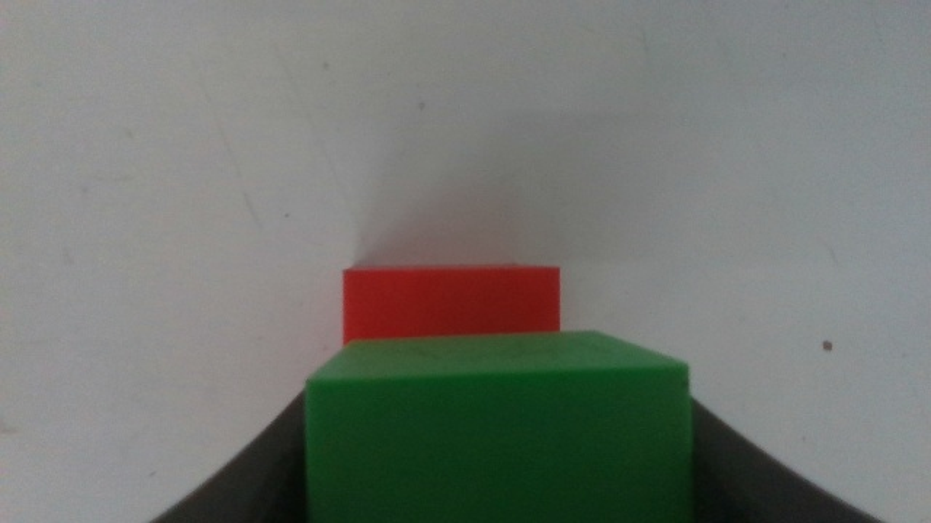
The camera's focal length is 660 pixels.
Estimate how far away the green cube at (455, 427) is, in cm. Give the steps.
True size: about 5.6 cm
Edges: (306, 427), (691, 427)
Apparent size = 691 - 306 = 385 px
Distance = focal length * true size / apparent size = 660 * 5.6 / 385 = 9.6 cm
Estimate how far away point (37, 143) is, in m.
0.185
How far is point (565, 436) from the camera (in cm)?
10.2
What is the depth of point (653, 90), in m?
0.202
